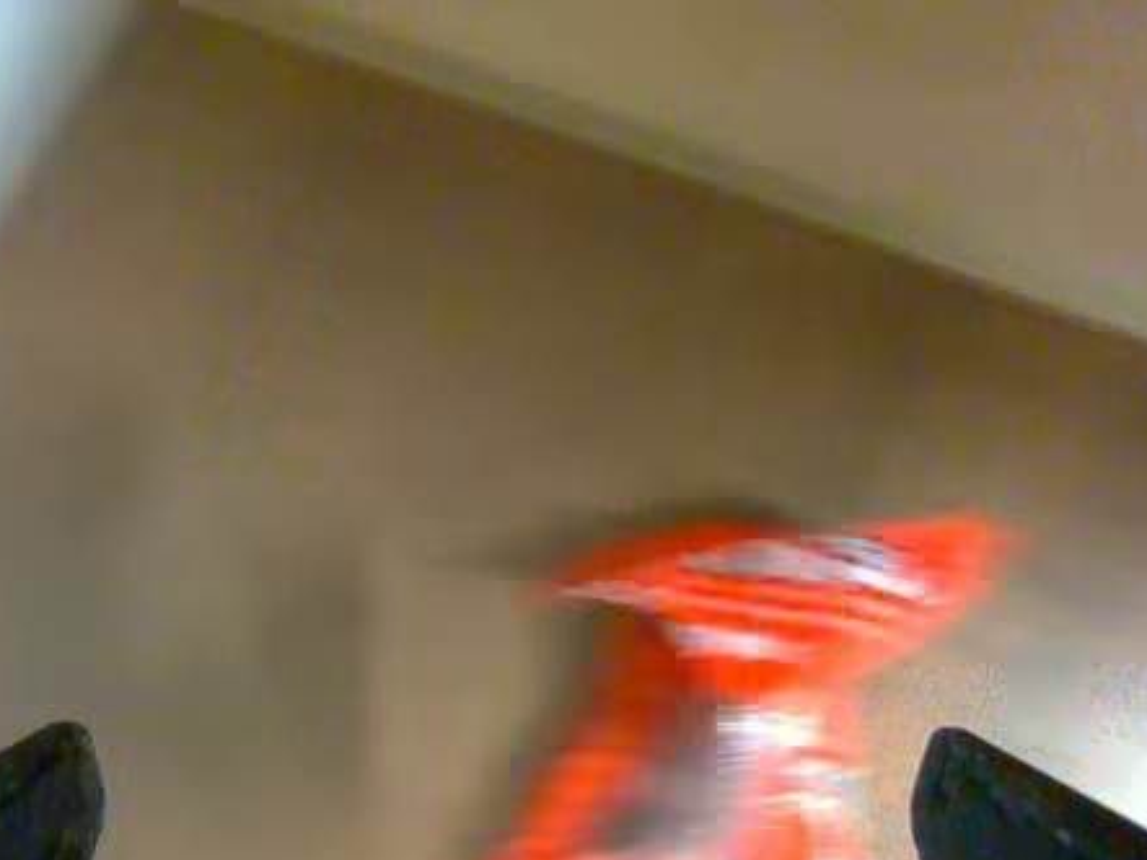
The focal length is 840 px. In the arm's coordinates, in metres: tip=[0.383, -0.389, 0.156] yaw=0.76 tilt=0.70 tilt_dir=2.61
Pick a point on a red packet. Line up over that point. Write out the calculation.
Red packet: at (741, 700)
Spot straight below the gripper: (626, 708)
Error right in the picture ≈ 0.032 m
Error up in the picture ≈ 0.002 m
Picture right, in the arm's axes = (cos(yaw), sin(yaw)) = (cos(0.76), sin(0.76)) = (0.725, 0.689)
Picture up, in the arm's axes = (-sin(yaw), cos(yaw)) = (-0.689, 0.725)
Move = error right · picture right + error up · picture up = 0.032 · (0.725, 0.689) + 0.002 · (-0.689, 0.725) = (0.022, 0.023) m
Target = tip + move = (0.383, -0.389) + (0.022, 0.023) = (0.405, -0.366) m
Distance to move = √(0.022² + 0.023²) = 0.032 m
Lined up already (within 0.02 m)? 0.032 ≥ 0.02, so no
